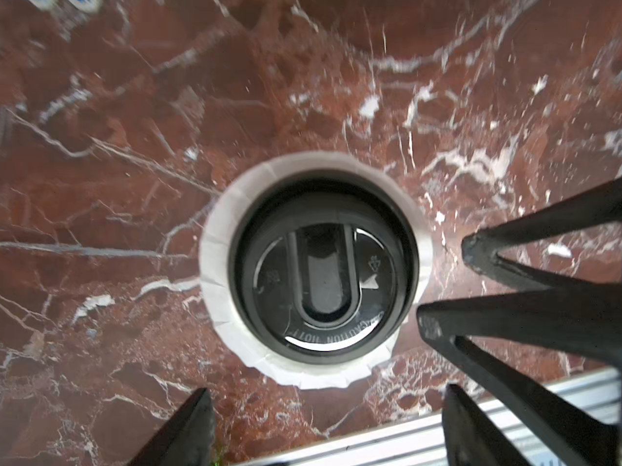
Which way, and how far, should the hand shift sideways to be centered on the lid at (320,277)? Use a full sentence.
Laterally, the lid at (320,277) lies away from the gripper tips by 0.1 centimetres to the left.
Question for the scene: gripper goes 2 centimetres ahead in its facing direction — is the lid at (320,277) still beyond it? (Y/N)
Y.
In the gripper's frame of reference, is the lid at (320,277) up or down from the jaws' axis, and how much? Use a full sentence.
In the gripper frame, the vertical correction needed to align with the lid at (320,277) is 0.5 centimetres up.
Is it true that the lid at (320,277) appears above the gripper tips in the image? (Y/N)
Y.
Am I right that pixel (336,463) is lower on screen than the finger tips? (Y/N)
Y.
